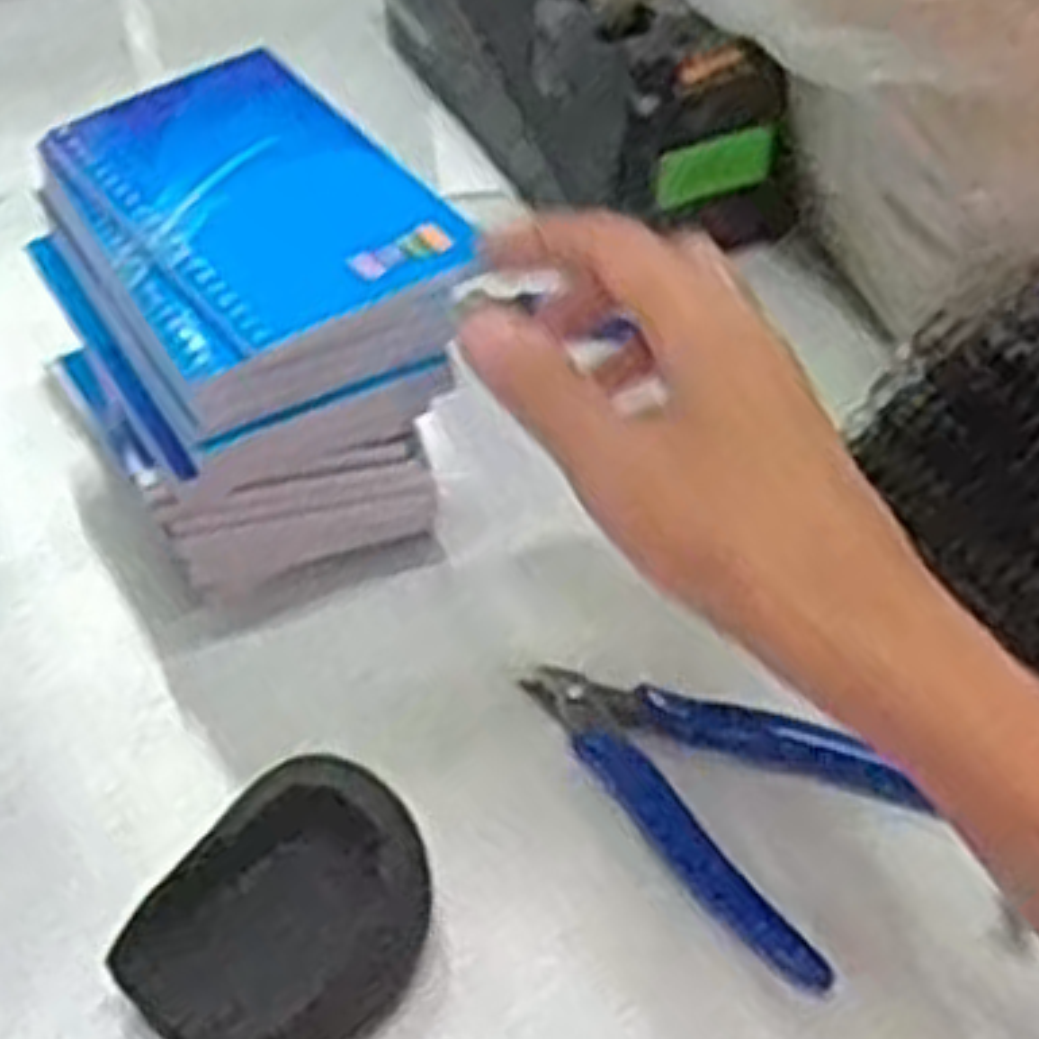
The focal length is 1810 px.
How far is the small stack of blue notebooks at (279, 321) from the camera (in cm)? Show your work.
Endpoints: (251, 50), (251, 593)
True size ≈ 16.6 cm
Apparent size = 593 - 50 = 543 px
Distance = focal length × true size / apparent size = 1810 × 16.6 / 543 = 55.3 cm
